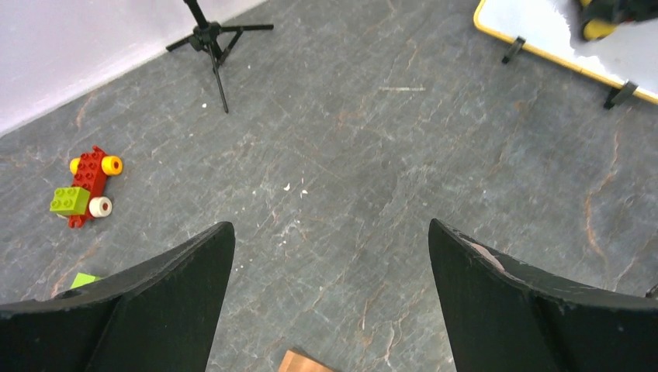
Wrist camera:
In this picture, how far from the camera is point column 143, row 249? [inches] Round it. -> 17 in
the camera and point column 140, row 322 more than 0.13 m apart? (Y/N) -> N
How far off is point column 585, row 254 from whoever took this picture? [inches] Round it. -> 15 in
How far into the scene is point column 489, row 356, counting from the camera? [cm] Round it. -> 9 cm
